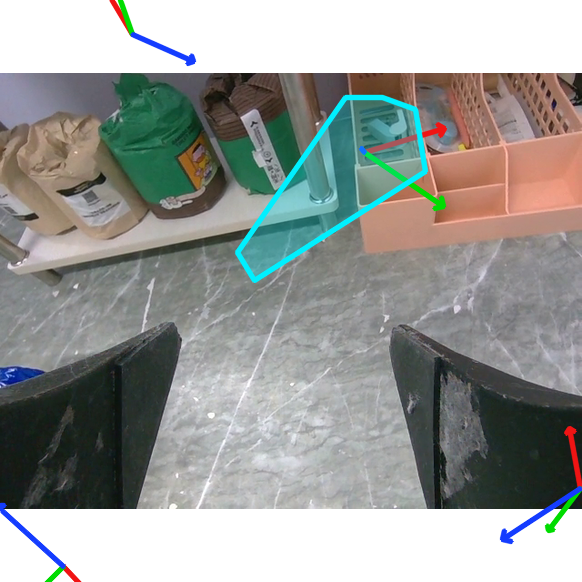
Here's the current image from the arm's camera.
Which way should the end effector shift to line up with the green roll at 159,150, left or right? left
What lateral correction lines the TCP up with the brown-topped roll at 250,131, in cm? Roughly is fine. left: 5
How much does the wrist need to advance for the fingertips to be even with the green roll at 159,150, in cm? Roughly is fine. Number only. 29
